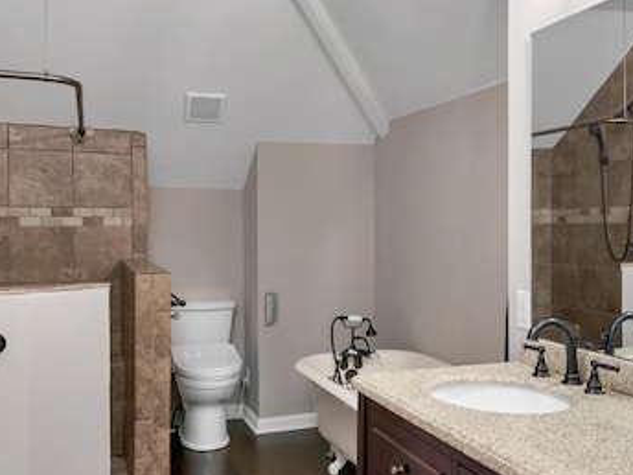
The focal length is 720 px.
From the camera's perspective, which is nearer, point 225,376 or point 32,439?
point 32,439

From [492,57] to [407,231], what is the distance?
1.45 metres

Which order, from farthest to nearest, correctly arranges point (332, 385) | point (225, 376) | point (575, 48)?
point (225, 376), point (332, 385), point (575, 48)

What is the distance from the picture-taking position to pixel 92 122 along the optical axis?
4.27 m

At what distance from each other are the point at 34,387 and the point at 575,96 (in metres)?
1.84

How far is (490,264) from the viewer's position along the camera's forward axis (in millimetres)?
3319

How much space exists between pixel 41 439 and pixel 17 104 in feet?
7.59

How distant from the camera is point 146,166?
14.6ft

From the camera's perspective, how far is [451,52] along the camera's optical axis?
3225 millimetres

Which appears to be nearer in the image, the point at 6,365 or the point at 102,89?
the point at 6,365

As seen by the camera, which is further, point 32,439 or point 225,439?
point 225,439

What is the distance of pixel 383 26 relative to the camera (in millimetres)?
3517

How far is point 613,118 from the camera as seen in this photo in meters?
1.84

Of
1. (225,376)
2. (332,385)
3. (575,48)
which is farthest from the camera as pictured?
(225,376)

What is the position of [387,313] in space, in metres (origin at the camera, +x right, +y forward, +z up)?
(0.46, 4.57, -0.49)

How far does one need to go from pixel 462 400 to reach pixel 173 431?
3.12 metres

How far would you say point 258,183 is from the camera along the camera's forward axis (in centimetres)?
459

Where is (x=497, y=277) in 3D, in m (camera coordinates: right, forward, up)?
(0.84, 3.25, -0.18)

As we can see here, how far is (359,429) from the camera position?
198cm

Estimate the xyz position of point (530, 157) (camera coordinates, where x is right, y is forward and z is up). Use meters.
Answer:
(0.68, 2.21, 0.25)

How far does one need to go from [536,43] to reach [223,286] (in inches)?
126

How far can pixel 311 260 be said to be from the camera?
4691 mm

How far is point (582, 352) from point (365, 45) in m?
2.39
